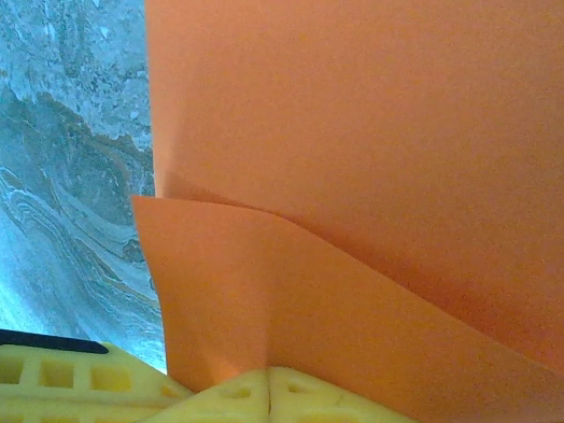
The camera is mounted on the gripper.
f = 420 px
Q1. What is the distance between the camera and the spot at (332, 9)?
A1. 2.5 in

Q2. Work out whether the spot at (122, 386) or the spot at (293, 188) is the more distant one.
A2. the spot at (122, 386)

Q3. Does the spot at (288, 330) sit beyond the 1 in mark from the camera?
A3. yes

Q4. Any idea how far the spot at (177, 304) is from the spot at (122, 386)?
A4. 1.1 in

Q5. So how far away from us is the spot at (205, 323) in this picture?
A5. 3.9 in

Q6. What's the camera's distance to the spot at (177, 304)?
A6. 4.0 in

